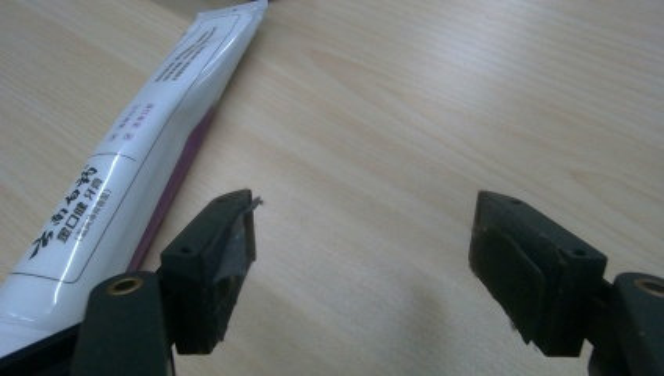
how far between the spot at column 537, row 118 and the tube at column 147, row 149 Estimated: 0.181 m.
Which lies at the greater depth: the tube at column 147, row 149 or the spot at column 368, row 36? Probably the spot at column 368, row 36.
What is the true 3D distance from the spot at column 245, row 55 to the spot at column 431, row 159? 0.119 m or so.
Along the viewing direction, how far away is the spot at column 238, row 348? Around 0.118 m.
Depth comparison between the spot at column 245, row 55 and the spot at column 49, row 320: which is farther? the spot at column 245, row 55
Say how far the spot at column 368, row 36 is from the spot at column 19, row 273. My estimate is 0.192 m.
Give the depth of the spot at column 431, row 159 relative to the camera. I'd estimate 0.159 m.
